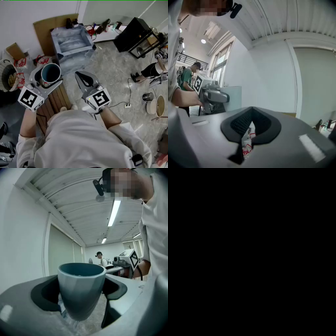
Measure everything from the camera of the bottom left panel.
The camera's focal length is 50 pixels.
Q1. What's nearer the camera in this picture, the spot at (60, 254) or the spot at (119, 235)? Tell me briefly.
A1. The spot at (60, 254) is closest.

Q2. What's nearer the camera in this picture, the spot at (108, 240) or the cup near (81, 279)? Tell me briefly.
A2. The cup near (81, 279) is closest.

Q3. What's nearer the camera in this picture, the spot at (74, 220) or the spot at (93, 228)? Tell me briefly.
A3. The spot at (74, 220) is closest.

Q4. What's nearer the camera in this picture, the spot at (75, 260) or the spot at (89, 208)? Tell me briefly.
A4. The spot at (89, 208) is closest.

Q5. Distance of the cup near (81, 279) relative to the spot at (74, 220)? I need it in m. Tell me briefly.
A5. Close to 2.11 metres.

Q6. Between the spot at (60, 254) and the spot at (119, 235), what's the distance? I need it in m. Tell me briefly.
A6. It's about 4.28 metres.

